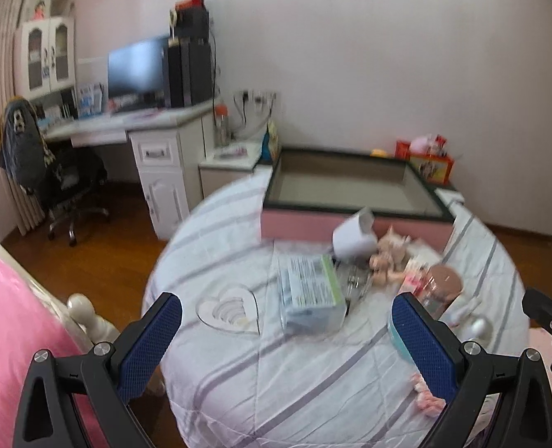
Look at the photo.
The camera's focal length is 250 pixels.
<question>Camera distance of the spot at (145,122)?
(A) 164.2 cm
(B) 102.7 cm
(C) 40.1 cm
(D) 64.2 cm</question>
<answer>(B)</answer>
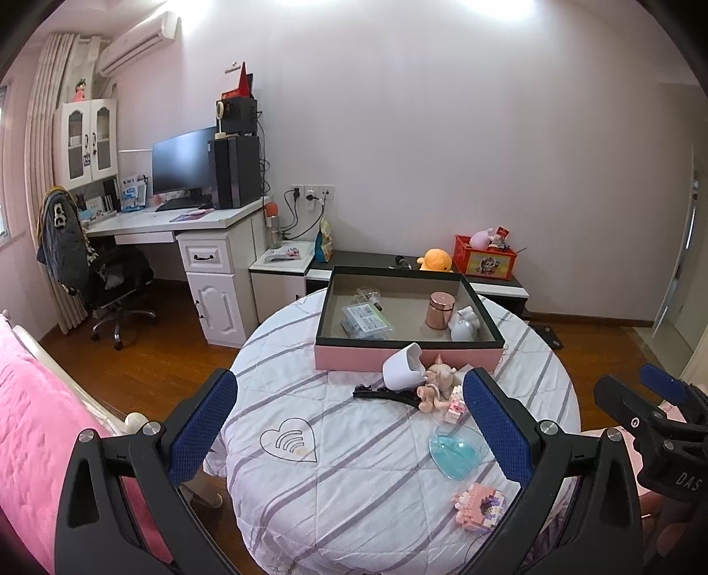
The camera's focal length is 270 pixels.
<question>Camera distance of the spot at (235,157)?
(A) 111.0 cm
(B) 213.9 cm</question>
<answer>(A)</answer>
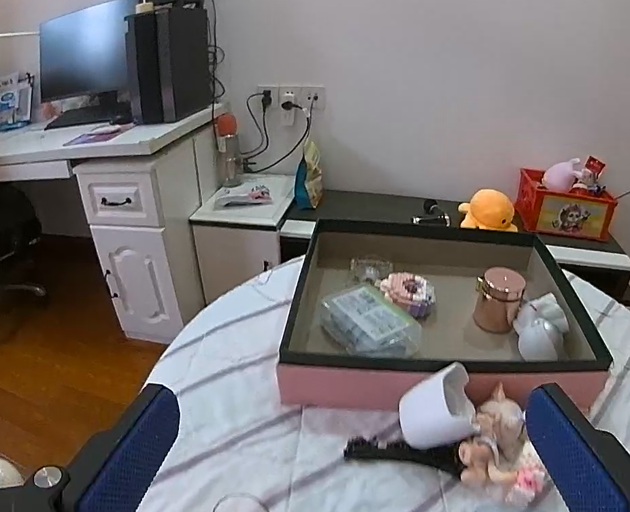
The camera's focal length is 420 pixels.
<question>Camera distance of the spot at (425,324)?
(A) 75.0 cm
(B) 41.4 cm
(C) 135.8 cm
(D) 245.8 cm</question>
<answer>(B)</answer>
